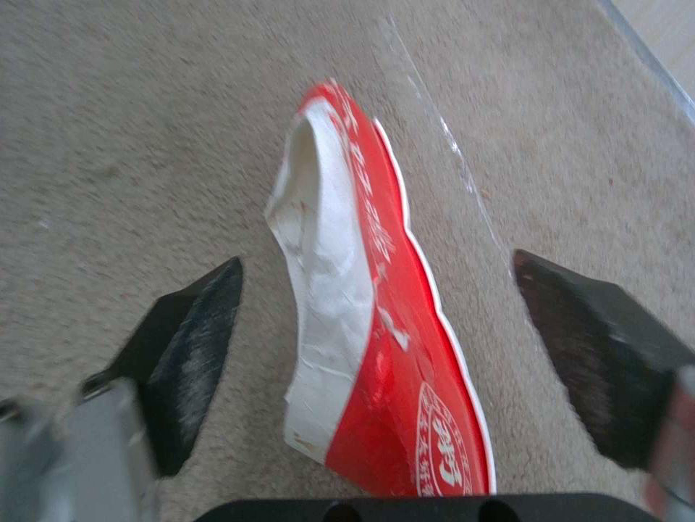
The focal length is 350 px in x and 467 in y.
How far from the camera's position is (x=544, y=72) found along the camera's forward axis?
32.6 centimetres

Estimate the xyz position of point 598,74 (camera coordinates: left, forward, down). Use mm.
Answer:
(-266, 366, -150)

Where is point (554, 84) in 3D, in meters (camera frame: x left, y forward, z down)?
(-0.195, 0.325, -0.125)

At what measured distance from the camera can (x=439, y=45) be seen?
286 mm

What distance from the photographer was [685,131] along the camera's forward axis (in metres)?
0.38

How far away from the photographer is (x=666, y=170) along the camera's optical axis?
0.33 m

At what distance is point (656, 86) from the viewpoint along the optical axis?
406 millimetres

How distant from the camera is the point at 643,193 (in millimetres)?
301

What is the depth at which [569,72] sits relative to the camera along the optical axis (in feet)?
1.13

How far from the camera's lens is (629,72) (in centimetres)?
39.8

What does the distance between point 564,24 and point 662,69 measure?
167mm

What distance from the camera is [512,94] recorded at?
29.3 centimetres

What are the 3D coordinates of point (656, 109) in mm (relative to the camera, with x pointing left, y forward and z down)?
(-342, 382, -128)
